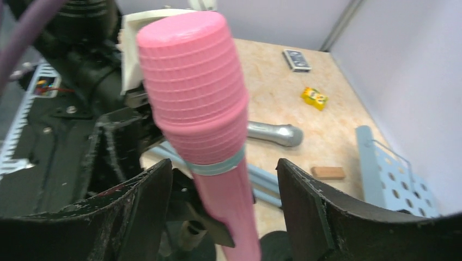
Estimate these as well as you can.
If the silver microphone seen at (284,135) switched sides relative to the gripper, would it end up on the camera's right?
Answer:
no
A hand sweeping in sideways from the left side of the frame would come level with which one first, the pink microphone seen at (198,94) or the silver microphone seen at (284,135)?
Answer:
the pink microphone
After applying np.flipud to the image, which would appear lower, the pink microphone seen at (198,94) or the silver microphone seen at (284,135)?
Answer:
the pink microphone
